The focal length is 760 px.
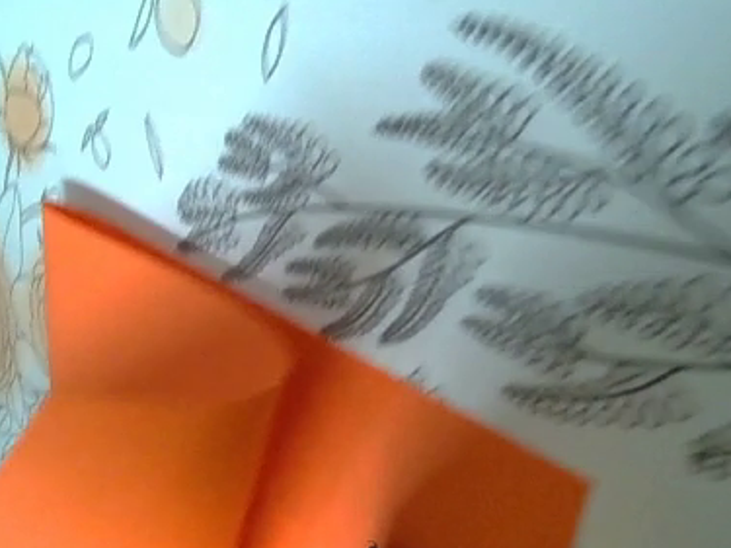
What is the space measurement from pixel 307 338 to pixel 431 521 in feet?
0.09

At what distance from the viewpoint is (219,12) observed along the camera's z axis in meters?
0.09

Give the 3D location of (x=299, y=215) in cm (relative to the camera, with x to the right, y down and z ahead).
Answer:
(-0.8, -0.7, 9.1)

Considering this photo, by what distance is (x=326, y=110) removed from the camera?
8.5 cm

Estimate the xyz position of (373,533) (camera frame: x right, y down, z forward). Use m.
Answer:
(0.001, 0.031, 0.090)

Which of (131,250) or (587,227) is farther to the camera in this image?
(131,250)

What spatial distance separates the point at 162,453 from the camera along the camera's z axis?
4.56 inches

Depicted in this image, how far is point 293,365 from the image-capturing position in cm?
9.5

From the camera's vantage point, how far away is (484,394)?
78 mm

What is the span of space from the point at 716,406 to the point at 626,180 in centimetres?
2.0

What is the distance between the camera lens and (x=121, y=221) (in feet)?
0.38

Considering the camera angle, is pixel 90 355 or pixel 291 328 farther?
pixel 90 355

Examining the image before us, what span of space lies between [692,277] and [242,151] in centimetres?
5.6

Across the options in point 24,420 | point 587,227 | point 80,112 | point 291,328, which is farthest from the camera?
point 24,420

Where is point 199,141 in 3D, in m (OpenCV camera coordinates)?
(-0.022, -0.017, 0.101)

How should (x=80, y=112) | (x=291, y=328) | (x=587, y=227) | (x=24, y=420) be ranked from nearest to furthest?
(x=587, y=227), (x=291, y=328), (x=80, y=112), (x=24, y=420)

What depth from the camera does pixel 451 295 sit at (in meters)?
0.08

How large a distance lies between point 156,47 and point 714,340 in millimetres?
79

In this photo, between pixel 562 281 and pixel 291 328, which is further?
pixel 291 328

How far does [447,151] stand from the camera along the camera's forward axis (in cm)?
7.5

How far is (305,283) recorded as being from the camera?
0.303 feet
